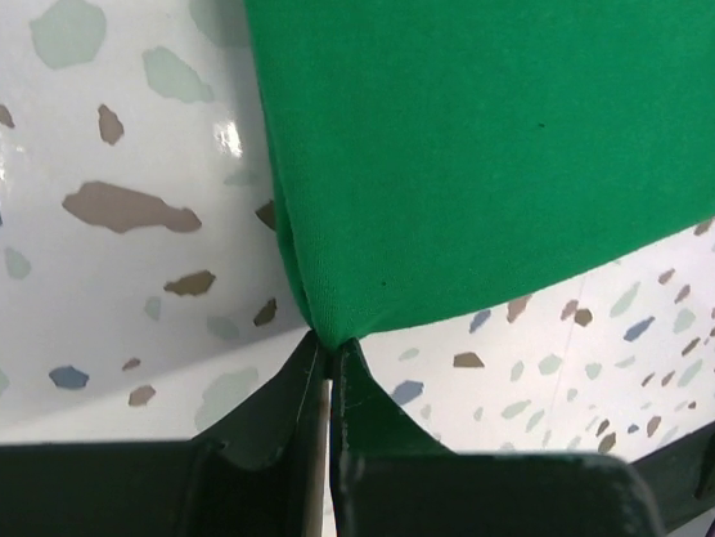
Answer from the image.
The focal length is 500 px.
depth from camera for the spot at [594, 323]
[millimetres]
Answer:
That's 231 mm.
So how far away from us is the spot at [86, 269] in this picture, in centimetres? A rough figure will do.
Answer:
I'd say 12 cm.
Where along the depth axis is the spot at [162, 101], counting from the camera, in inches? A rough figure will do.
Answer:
4 in or so.
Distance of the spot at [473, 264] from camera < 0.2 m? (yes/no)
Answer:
yes
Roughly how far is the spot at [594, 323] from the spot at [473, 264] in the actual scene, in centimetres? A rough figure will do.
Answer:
It comes to 10 cm.
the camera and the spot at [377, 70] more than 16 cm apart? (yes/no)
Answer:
no
